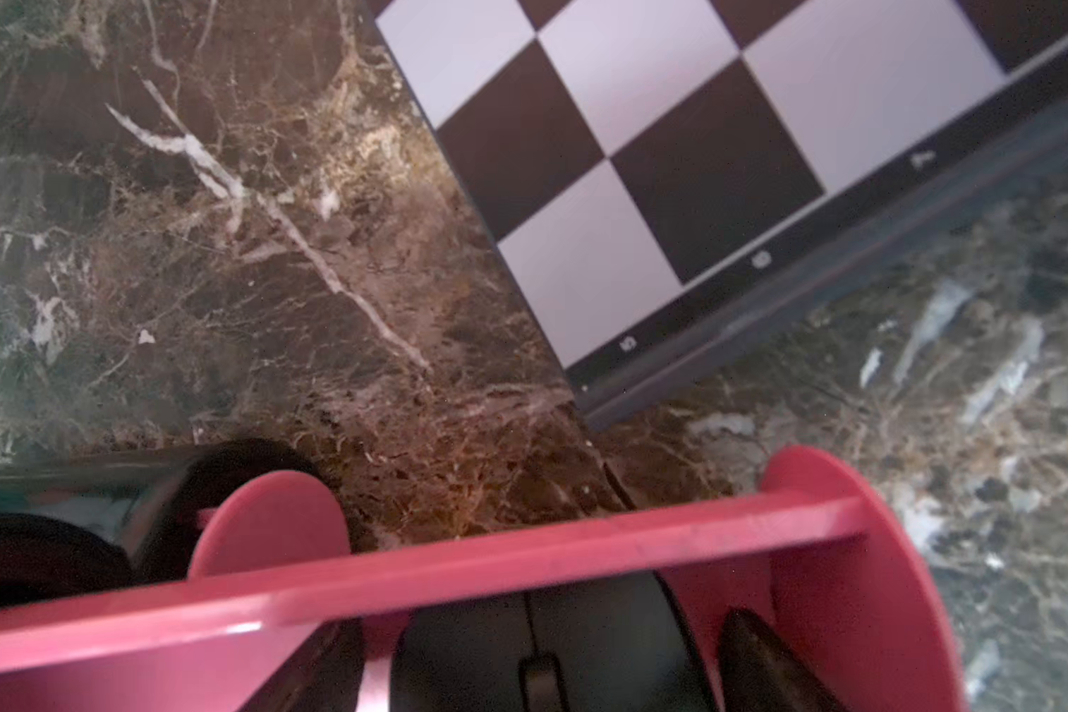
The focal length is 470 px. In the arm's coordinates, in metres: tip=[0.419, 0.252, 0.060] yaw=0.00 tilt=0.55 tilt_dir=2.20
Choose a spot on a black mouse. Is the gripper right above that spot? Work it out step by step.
Black mouse: pixel (563, 695)
Where the gripper would land: (539, 631)
Gap right in the picture ≈ 0.011 m
Gap up in the picture ≈ 0.002 m
Picture right, in the arm's axes = (cos(yaw), sin(yaw)) = (cos(0.00), sin(0.00)) = (1.000, 0.000)
Picture up, in the arm's axes = (-sin(yaw), cos(yaw)) = (0.000, 1.000)
Move = gap right * picture right + gap up * picture up = 0.011 * (1.000, 0.000) + 0.002 * (0.000, 1.000) = (0.011, 0.002) m
Target = tip + move = (0.419, 0.252) + (0.011, 0.002) = (0.430, 0.254) m
Distance to move = sqrt(0.011^2 + 0.002^2) = 0.011 m
Lined up (within 0.02 m)? 0.011 < 0.02, so yes
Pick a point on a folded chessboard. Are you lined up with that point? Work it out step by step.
Folded chessboard: pixel (710, 107)
Where the gripper would land: (539, 631)
Gap right in the picture ≈ 0.031 m
Gap up in the picture ≈ 0.094 m
Picture right, in the arm's axes = (cos(yaw), sin(yaw)) = (cos(0.00), sin(0.00)) = (1.000, 0.000)
Picture up, in the arm's axes = (-sin(yaw), cos(yaw)) = (0.000, 1.000)
Move = gap right * picture right + gap up * picture up = 0.031 * (1.000, 0.000) + 0.094 * (0.000, 1.000) = (0.031, 0.094) m
Target = tip + move = (0.419, 0.252) + (0.031, 0.094) = (0.450, 0.346) m
Distance to move = sqrt(0.031^2 + 0.094^2) = 0.099 m
Lined up (within 0.02 m)? 0.099 >= 0.02, so no
